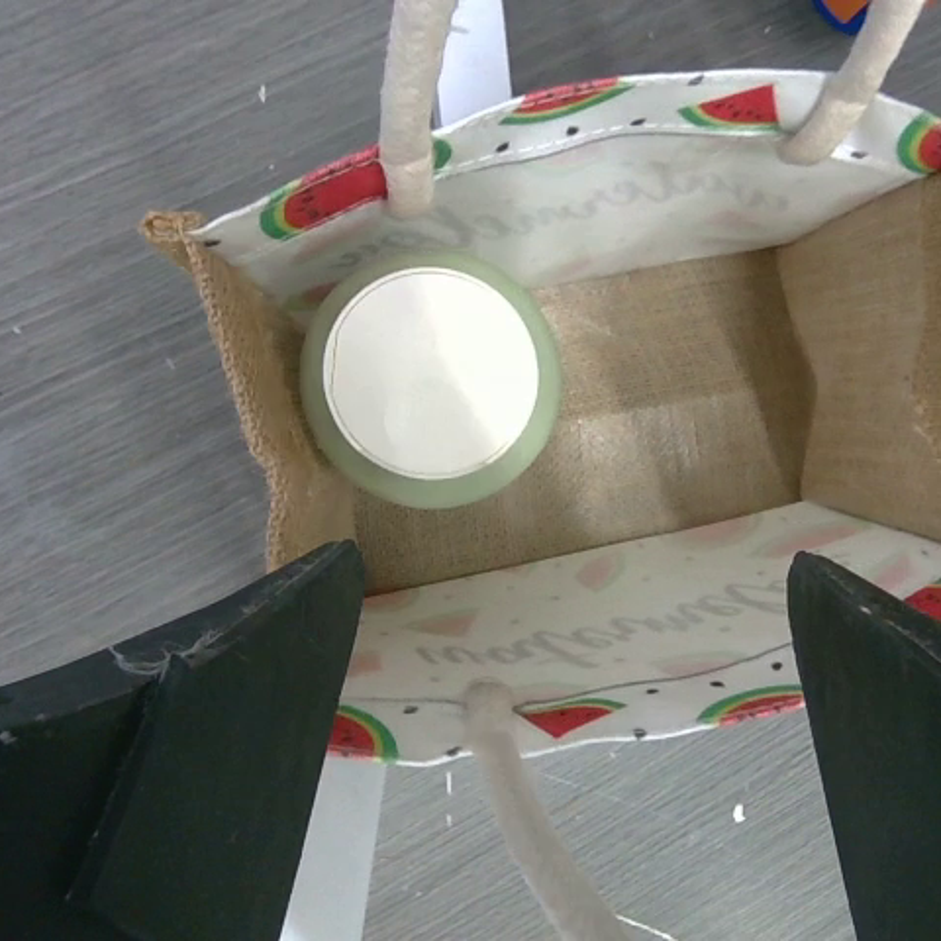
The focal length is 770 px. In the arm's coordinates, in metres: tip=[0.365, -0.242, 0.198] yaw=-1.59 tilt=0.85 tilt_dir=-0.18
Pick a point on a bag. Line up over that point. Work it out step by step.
Bag: pixel (879, 375)
Spot straight below the gripper: (501, 493)
Offset right in the picture ≈ 0.118 m
Offset up in the picture ≈ 0.046 m
Picture right, in the arm's axes = (cos(yaw), sin(yaw)) = (cos(-1.59), sin(-1.59)) = (-0.019, -1.000)
Picture up, in the arm's axes = (-sin(yaw), cos(yaw)) = (1.000, -0.019)
Move = offset right · picture right + offset up · picture up = 0.118 · (-0.019, -1.000) + 0.046 · (1.000, -0.019) = (0.044, -0.119) m
Target = tip + move = (0.365, -0.242) + (0.044, -0.119) = (0.409, -0.361) m
Length of the move = √(0.044² + (-0.119)²) = 0.127 m
Lined up already (within 0.02 m)? 0.127 ≥ 0.02, so no
